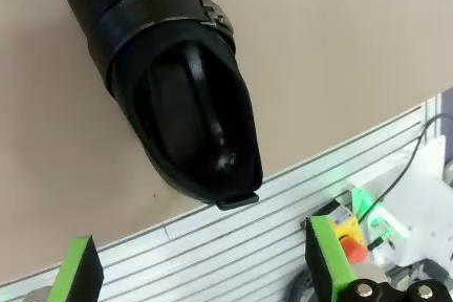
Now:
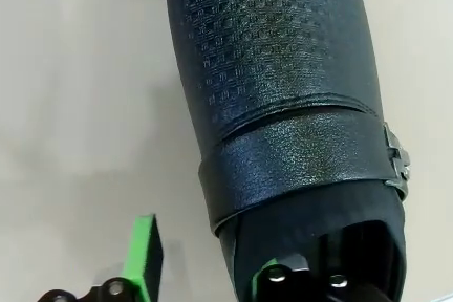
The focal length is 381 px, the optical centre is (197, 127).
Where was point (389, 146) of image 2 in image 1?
[204, 4]
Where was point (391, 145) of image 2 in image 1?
[206, 4]
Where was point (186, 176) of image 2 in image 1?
[89, 78]
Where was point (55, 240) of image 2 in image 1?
[7, 157]
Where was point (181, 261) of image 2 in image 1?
[103, 147]
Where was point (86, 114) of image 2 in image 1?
[10, 51]
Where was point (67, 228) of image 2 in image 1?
[14, 143]
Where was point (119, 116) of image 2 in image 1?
[33, 46]
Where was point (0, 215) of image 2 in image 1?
out of view
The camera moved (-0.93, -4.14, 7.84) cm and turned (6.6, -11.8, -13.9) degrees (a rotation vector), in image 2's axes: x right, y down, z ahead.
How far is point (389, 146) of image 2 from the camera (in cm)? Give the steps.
Match in image 1: (204, 4)
Lens distortion: too large to triangulate
Estimated depth: about 11.8 cm
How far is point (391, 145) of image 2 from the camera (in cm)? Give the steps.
Match in image 1: (206, 4)
Lens distortion: too large to triangulate
Estimated depth: about 11.9 cm
